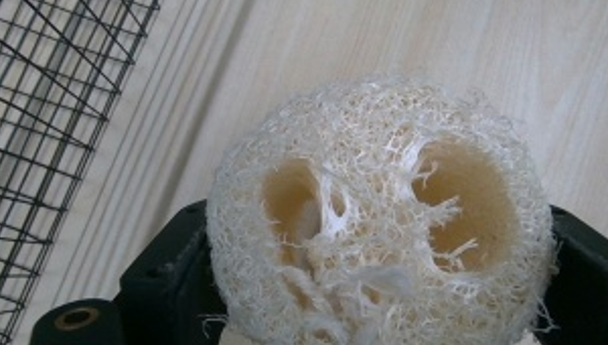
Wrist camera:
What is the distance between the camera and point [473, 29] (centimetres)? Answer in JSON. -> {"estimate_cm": 19.9}
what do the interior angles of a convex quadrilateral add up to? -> They add up to 360 degrees.
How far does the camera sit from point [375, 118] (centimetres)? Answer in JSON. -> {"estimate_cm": 6.8}
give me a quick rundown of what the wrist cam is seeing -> A pale, fibrous loofah with hollow channels in its end sits between dark gripper jaws at the bottom of the view. Behind it is a light wood-grain surface, with black wire mesh along the upper left.
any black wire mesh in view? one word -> Yes
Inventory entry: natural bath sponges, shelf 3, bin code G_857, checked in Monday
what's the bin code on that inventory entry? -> G_857
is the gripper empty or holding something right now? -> Holding something
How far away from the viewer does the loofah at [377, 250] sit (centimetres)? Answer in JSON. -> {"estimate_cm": 6.1}
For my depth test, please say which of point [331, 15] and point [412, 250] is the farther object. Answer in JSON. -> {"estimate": "point [331, 15]"}
